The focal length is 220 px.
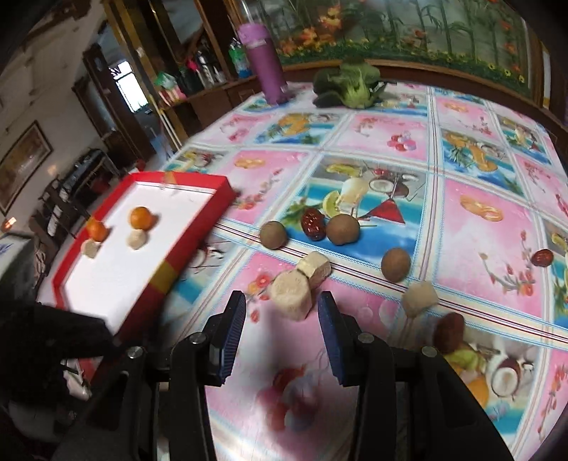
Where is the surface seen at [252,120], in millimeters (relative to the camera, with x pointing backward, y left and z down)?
(-403, 61, -249)

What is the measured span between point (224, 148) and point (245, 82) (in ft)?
3.907

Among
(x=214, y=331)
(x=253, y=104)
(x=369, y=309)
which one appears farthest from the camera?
(x=253, y=104)

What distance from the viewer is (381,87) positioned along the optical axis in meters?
0.297

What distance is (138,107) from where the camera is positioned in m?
3.442

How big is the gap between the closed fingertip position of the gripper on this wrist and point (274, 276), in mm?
36

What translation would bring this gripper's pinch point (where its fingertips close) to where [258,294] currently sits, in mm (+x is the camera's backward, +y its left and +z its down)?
(-28, 18, 4)

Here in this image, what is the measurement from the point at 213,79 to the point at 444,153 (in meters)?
1.778

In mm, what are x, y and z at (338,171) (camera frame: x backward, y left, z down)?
(-221, -61, -74)

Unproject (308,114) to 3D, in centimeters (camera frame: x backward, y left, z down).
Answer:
(-35.0, -4.9, -22.9)

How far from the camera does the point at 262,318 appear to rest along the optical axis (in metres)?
0.144

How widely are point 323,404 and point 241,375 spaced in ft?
0.182

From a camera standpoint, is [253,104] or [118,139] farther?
[118,139]

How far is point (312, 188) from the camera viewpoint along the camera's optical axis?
8.46 inches

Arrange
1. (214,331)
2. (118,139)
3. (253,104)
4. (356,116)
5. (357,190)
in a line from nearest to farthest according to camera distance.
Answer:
(214,331)
(357,190)
(356,116)
(253,104)
(118,139)

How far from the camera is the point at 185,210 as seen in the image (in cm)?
24.6

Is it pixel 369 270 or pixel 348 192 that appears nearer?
pixel 369 270

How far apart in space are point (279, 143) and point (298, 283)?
0.781 ft

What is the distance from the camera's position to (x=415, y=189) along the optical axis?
176 mm

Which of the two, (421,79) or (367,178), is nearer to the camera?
(367,178)

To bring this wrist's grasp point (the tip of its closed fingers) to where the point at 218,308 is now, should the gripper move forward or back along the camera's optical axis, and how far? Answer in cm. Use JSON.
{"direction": "forward", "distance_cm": 2.9}

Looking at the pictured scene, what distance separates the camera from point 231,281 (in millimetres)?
171

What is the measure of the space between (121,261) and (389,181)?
0.317 m

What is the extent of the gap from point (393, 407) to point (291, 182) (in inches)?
8.60

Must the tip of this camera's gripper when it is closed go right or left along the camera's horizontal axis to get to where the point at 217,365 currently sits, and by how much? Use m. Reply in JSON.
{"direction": "left", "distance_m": 0.024}

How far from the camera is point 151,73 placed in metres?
1.264

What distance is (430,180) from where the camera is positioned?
0.177m
